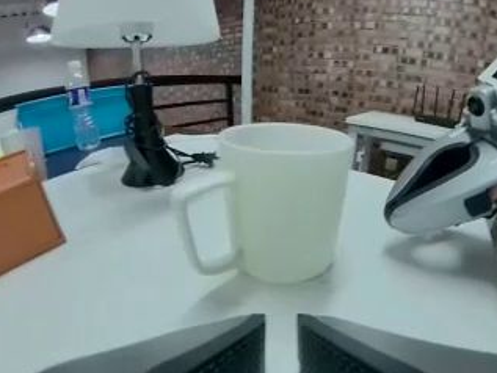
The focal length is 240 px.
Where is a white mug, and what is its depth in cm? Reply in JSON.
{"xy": [279, 174], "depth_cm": 12.1}
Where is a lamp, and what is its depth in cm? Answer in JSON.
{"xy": [168, 3], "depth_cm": 18.4}
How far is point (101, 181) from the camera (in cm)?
31.7
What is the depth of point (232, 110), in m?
2.28
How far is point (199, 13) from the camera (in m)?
0.21
